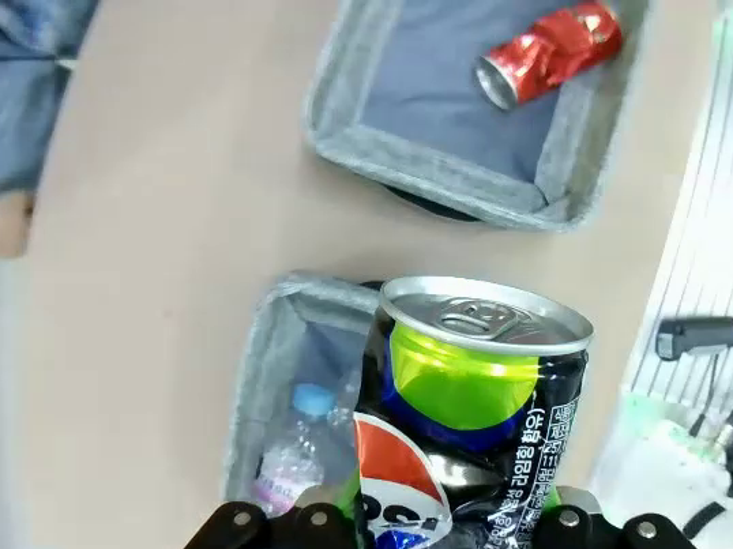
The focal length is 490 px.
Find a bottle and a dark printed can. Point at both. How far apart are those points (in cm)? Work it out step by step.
Bottle: pixel (290, 466), depth ≈ 43.0 cm
Dark printed can: pixel (474, 367), depth ≈ 10.4 cm
Offset across the image ≈ 16.9 cm
Depth offset = 43.0 − 10.4 = 32.6 cm
Total distance = √(offset across the image² + depth offset²) = √(16.9² + 32.6²) = 36.7 cm
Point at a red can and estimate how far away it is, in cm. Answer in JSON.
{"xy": [578, 37], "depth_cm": 38.4}
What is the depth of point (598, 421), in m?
0.529
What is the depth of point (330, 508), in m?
0.114
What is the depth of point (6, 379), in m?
0.362
